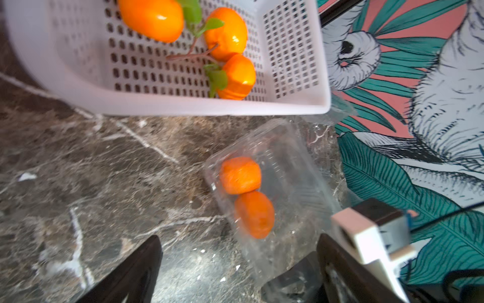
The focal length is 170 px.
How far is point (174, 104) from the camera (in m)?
0.120
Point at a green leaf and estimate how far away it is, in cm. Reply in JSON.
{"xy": [429, 10], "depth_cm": 41.3}
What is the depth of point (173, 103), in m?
0.120
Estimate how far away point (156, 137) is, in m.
0.212
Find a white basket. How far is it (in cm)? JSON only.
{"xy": [104, 67], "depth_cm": 18.0}
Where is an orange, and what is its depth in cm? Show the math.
Pixel: (153, 17)
Edges: (124, 21), (183, 21)
Apparent size = 183 - 124 = 59 px
Real size ≈ 5.9 cm
Distance = focal length * real size / apparent size = 170 * 5.9 / 59 = 17.0 cm
